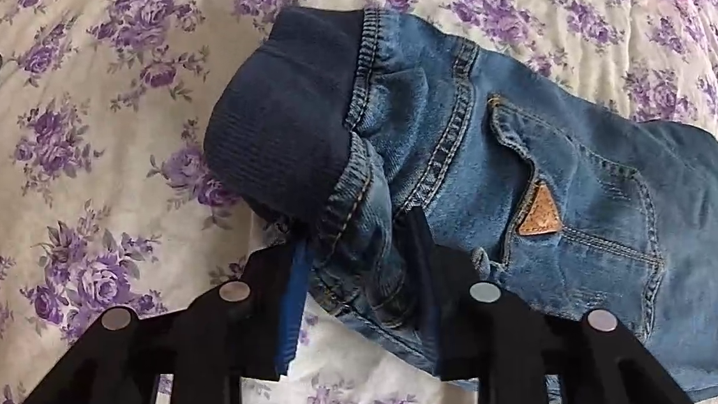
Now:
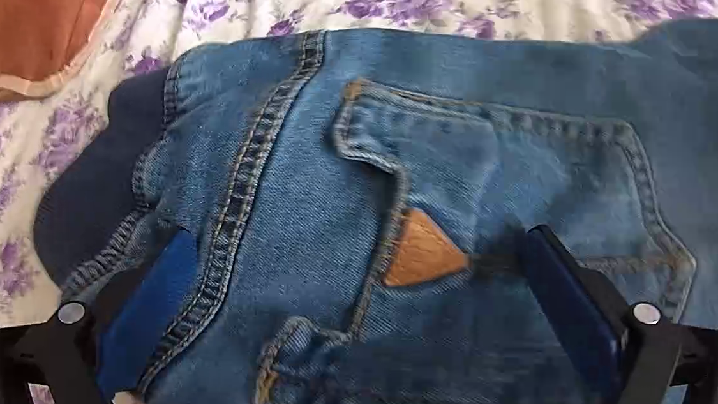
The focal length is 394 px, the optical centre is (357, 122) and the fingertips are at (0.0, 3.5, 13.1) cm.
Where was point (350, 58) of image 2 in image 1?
[488, 77]
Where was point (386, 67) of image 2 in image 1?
[509, 89]
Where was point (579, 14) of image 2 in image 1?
[602, 83]
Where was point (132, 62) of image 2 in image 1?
out of view
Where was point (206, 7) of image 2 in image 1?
out of view
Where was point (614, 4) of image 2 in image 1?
[624, 84]
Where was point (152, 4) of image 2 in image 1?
out of view
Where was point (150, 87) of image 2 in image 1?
[336, 30]
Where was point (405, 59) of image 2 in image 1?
[520, 86]
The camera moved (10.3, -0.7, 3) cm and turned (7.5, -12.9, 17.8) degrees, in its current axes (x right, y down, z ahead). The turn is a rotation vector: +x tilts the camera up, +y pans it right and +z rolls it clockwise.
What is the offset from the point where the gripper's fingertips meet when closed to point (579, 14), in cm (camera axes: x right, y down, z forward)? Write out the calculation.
In image 1: (602, 83)
Lens distortion: too large to triangulate
Depth ~ 16.7 cm
Right of the camera ~ 11.0 cm
Down from the camera ~ -5.3 cm
Offset = (right, down, depth) - fingertips = (11.0, -5.3, 16.7) - (0.0, 3.5, 13.1) = (11.0, -8.8, 3.6) cm
Between the fingers? no
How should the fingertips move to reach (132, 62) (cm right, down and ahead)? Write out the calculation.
In image 1: out of view, so can't triangulate
Depth ~ 20.0 cm
Right of the camera ~ -13.1 cm
Down from the camera ~ -3.5 cm
Offset = (right, down, depth) - fingertips = (-13.1, -3.5, 20.0) - (0.0, 3.5, 13.1) = (-13.1, -7.0, 6.9) cm
Between the fingers? no
